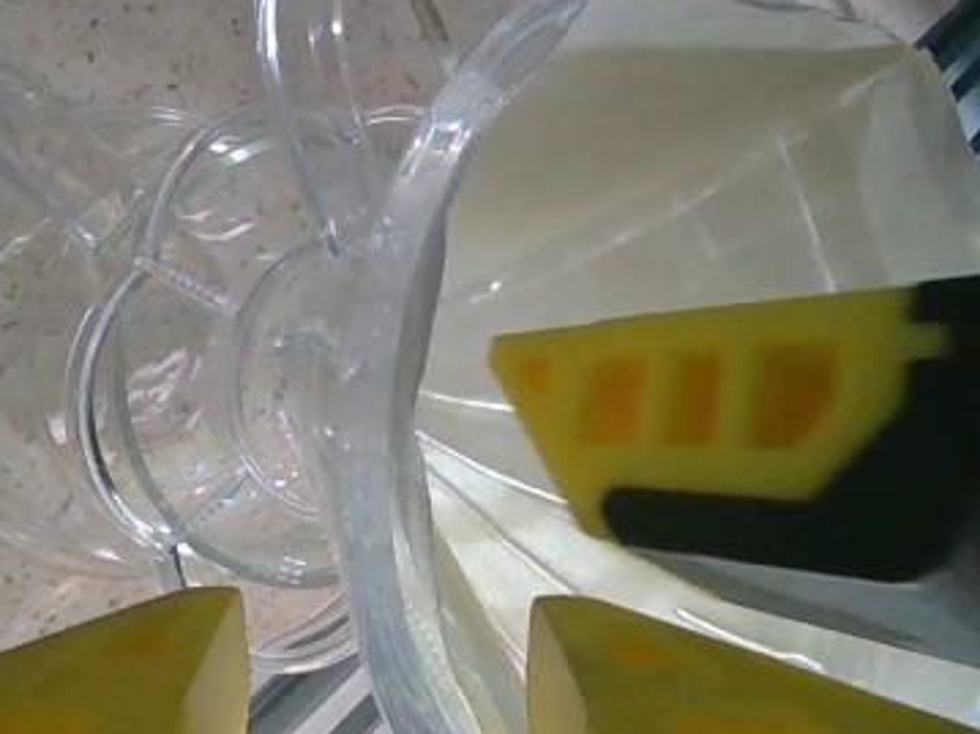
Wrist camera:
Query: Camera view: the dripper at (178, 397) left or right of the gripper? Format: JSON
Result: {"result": "left"}
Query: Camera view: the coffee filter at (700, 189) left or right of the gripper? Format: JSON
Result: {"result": "right"}
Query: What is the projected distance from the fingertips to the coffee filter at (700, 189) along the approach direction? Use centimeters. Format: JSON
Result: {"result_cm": 6.3}
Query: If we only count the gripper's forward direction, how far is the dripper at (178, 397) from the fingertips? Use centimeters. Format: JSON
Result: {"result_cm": 15.5}
